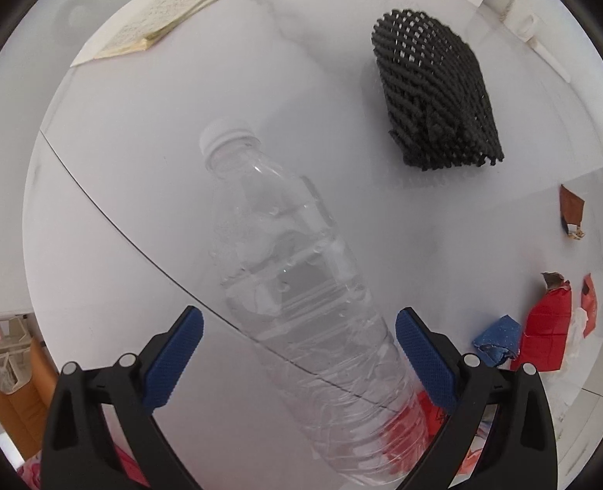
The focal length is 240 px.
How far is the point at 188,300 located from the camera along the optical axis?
0.516 feet

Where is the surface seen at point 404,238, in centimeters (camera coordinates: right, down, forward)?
(7.2, -0.5, 15.7)

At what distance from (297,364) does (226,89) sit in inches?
8.88

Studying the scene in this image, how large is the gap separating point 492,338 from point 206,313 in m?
0.219

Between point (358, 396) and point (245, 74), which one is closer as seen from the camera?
point (358, 396)

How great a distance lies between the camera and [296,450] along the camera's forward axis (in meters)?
0.148

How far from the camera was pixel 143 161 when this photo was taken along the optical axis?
165 millimetres

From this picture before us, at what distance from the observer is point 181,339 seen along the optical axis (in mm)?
91

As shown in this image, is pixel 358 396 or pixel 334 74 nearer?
pixel 358 396

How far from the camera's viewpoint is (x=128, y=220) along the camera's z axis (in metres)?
0.162

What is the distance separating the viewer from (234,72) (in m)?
0.169

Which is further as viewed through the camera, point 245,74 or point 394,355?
point 245,74

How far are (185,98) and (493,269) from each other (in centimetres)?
31.0

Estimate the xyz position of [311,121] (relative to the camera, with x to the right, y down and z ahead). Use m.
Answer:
(0.008, -0.094, 0.164)

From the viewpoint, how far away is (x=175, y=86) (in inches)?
6.71

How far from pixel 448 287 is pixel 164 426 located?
280 millimetres

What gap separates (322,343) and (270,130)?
0.156 meters

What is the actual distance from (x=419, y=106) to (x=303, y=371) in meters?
0.189

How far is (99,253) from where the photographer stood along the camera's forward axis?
0.161m

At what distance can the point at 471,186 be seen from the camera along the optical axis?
15.9cm

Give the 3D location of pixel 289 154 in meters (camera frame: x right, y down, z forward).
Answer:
(-0.008, -0.065, 0.163)
